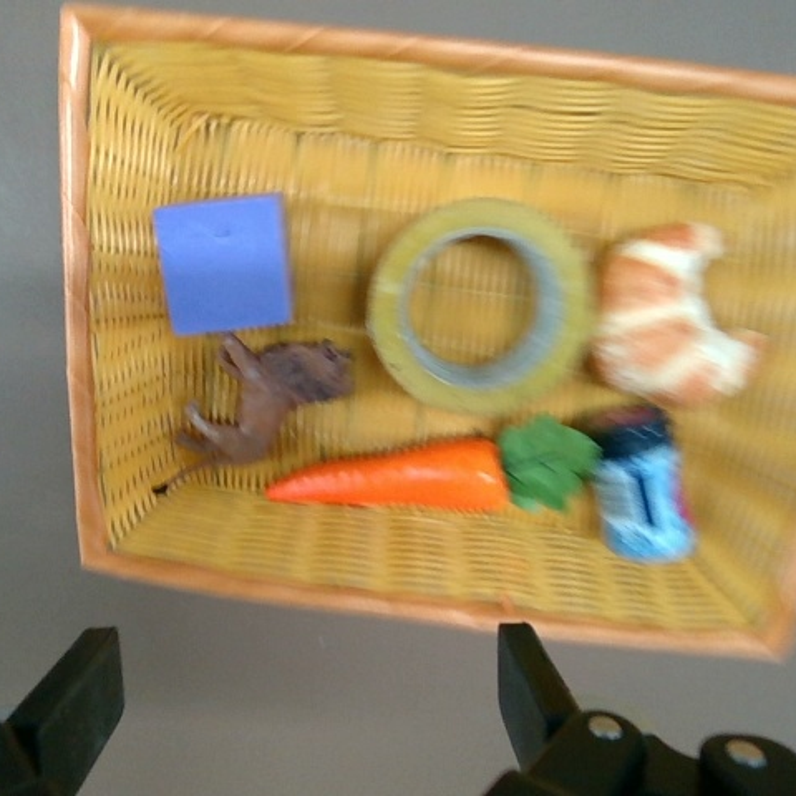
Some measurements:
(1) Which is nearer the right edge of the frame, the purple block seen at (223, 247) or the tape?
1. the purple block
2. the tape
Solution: 2
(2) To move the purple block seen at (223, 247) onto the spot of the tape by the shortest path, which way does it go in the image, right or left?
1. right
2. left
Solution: 1
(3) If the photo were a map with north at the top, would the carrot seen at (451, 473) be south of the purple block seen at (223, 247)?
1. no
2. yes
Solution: 2
